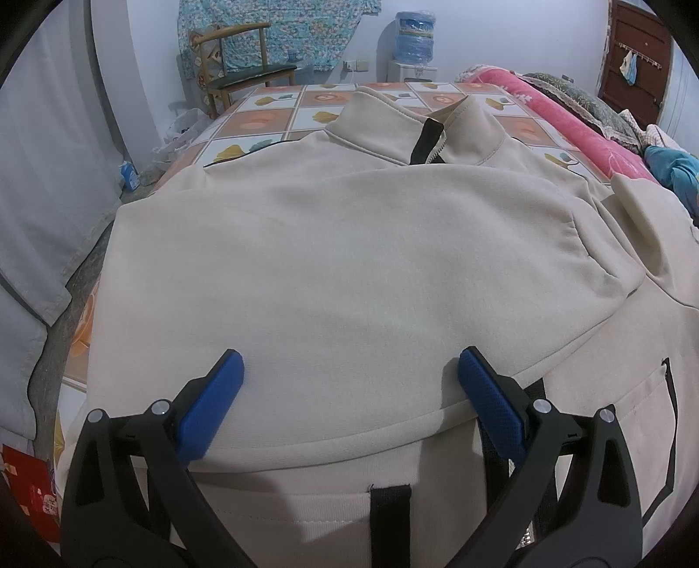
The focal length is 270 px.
Operator: Estimate, in the real 3D scene, the distance from the spot at pixel (561, 142) to the spot at pixel (225, 237). Report lengths in mm.
Robot: About 470 mm
Operator: The spot at pixel (496, 270) vs the spot at pixel (192, 124), which is nearer the lens?
Robot: The spot at pixel (496, 270)
Operator: How far apart are the spot at pixel (408, 358) and the spot at pixel (360, 337) in real space, point to point, in mm?
Robot: About 22 mm
Operator: What's the z-distance of the spot at pixel (225, 237) from the camera, in mm?
Robot: About 144 mm
Operator: I want to know how far the spot at pixel (408, 358) is from the camera. Report lengths in mm.
Robot: About 108 mm
